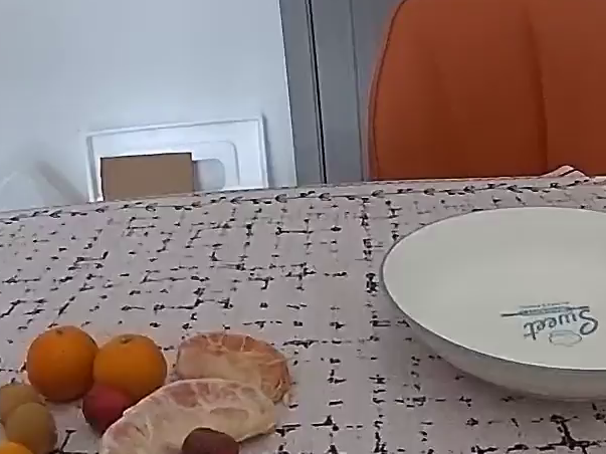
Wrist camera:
Prompt: Is the breadth of the whole orange at <62, 353> smaller than 0.05 meters?
Response: Yes

Prompt: Distance of the small red fruit at <107, 403> from the lens?
Response: 0.365 meters

Prompt: Order the whole orange at <62, 353> and the small brown rough-skinned fruit at <207, 453> by distance to the camera: which is closest?
Response: The small brown rough-skinned fruit

Prompt: From the small brown rough-skinned fruit at <207, 453>, how far is the whole orange at <62, 353>?
Response: 0.112 meters

